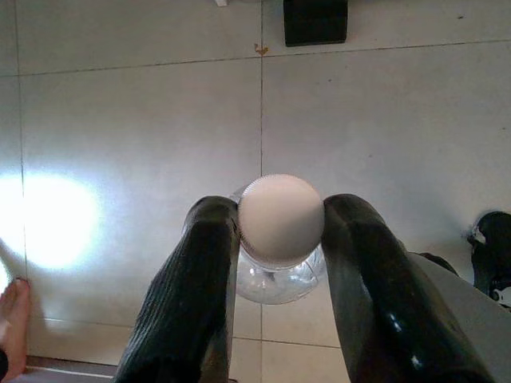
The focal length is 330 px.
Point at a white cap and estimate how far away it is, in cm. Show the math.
Pixel: (281, 209)
Opposite edges: (281, 175), (281, 268)
Apparent size = 268 − 175 = 93 px
Real size ≈ 2.8 cm
Depth = focal length × real size / apparent size = 330 × 2.8 / 93 = 9.9 cm
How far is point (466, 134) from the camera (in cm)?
56.4
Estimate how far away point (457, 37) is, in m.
0.559
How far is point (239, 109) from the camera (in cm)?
63.4
